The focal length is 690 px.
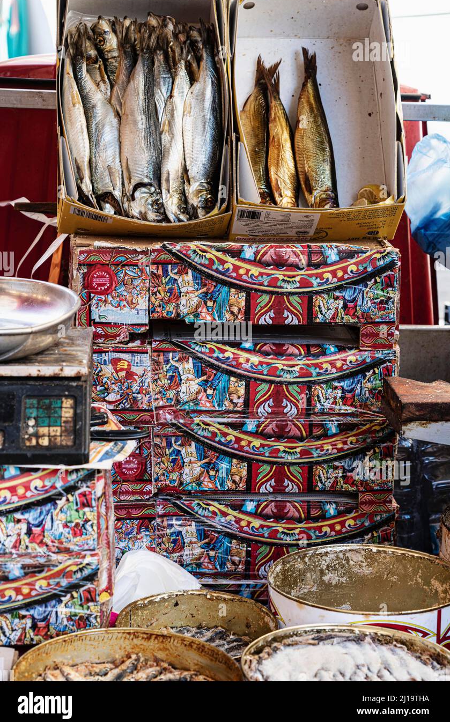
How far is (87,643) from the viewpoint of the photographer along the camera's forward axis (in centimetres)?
139

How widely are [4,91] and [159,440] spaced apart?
1.81 meters

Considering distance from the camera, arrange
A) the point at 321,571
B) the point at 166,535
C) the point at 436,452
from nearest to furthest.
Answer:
1. the point at 321,571
2. the point at 166,535
3. the point at 436,452

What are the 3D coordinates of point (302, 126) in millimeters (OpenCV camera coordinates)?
(287, -866, 2558)

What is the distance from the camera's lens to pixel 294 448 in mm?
2112

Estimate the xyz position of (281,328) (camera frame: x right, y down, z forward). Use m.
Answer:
(0.21, -0.12, 2.54)

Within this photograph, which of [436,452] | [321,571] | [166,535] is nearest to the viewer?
[321,571]

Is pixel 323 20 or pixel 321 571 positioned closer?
pixel 321 571

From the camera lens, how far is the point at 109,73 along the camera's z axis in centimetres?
249

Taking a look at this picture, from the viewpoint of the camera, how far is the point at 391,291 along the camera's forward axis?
2.09 meters

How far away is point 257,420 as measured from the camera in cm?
209

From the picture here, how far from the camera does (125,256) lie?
2029 mm

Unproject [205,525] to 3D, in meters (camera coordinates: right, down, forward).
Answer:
(-0.06, 0.51, 2.13)

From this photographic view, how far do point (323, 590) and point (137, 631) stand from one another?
59 centimetres

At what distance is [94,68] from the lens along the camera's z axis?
2.46m

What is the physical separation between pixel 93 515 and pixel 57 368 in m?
0.32

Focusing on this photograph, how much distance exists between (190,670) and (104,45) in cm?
210

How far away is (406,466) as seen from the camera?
2.36 meters

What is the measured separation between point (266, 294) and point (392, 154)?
0.77 metres

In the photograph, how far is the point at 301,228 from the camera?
229cm

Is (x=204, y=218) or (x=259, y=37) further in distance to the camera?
(x=259, y=37)

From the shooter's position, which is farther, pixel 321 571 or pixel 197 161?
pixel 197 161

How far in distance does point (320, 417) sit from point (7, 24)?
19.1 feet
